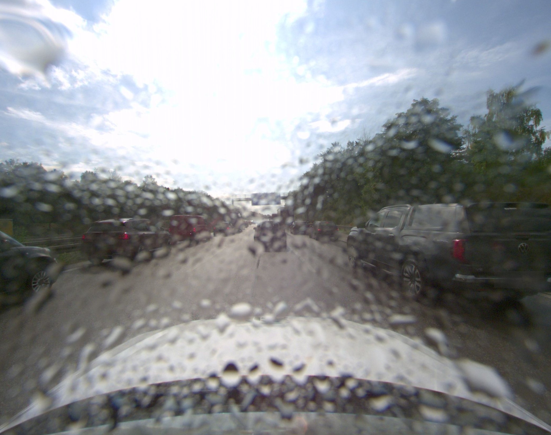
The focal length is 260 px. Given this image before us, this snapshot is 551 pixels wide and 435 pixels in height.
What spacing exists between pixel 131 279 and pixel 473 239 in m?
7.30

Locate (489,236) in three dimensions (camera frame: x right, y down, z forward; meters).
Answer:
(3.03, 0.27, 3.82)

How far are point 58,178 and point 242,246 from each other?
71600mm

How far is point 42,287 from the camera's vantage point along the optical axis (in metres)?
5.11

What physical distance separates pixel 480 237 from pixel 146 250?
32.5 feet

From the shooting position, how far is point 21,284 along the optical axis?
15.5 feet

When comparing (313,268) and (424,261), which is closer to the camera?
(424,261)

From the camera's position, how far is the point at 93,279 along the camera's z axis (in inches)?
260

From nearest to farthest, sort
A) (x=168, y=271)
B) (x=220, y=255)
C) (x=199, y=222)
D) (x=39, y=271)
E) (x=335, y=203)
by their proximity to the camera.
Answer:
(x=39, y=271) → (x=168, y=271) → (x=220, y=255) → (x=199, y=222) → (x=335, y=203)

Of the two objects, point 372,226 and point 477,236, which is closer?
point 477,236

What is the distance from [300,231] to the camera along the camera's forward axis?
2594 centimetres

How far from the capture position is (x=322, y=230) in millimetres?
18456

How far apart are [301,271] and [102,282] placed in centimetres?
523

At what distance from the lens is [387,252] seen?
601 centimetres

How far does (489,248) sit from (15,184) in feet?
235

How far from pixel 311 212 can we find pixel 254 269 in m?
71.4

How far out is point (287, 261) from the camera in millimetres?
9346

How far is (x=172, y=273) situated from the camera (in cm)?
742

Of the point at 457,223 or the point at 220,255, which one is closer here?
the point at 457,223

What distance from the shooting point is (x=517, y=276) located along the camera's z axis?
3956 millimetres

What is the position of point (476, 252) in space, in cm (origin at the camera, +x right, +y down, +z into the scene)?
(284, 49, 379)

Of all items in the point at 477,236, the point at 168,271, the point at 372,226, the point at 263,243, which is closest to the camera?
the point at 477,236

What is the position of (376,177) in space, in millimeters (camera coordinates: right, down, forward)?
(11991, -4763, 31450)
